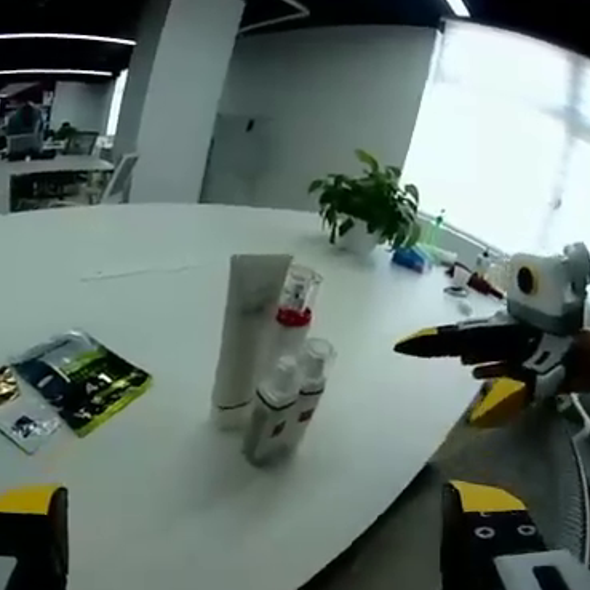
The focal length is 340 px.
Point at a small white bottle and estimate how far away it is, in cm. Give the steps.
Location: (266, 440)
Edge pixels: (254, 406), (291, 414)
Size in the image = √((291 − 254)² + (414 − 406)²) = 38 px
Physical size ≈ 3.3 cm
Depth = focal length × physical size ÷ size in the image = 340 × 3.3 ÷ 38 = 29.5 cm
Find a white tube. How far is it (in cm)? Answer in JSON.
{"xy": [255, 279], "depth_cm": 26.2}
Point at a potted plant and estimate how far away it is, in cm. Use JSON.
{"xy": [368, 208], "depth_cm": 96.4}
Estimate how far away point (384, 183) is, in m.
0.956
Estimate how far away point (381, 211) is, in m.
0.959
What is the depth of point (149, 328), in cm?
47.0
